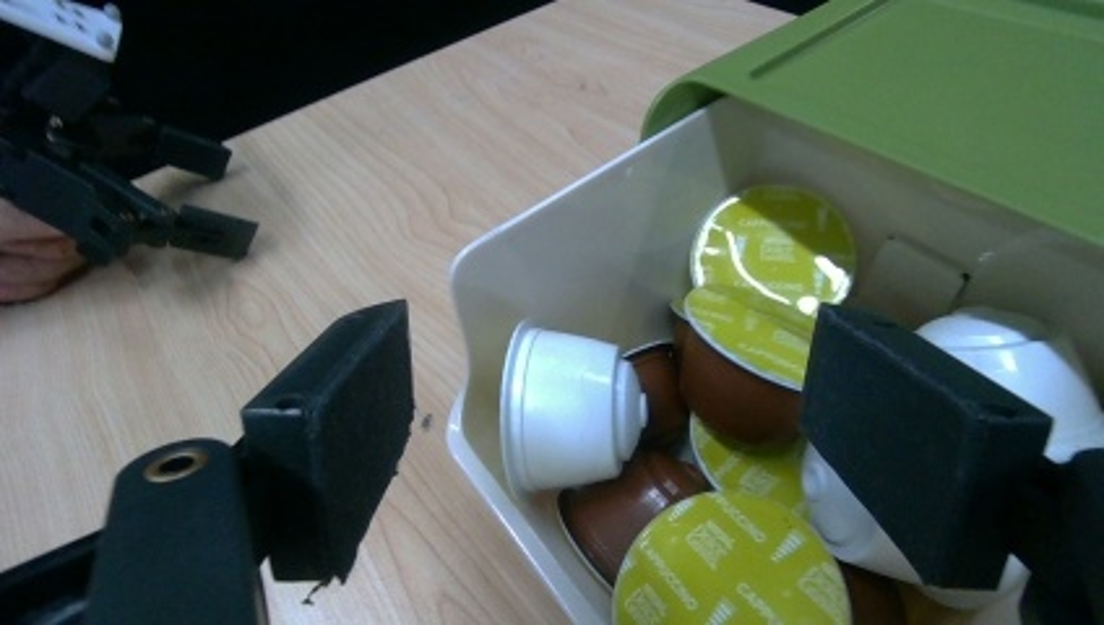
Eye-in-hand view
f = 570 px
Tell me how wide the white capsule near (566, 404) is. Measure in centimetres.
4.2 cm

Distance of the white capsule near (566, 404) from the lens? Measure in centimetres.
15.4 cm

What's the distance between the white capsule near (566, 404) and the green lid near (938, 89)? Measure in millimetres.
136 mm

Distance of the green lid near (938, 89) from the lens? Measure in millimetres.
156 mm

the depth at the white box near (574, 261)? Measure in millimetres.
172 mm

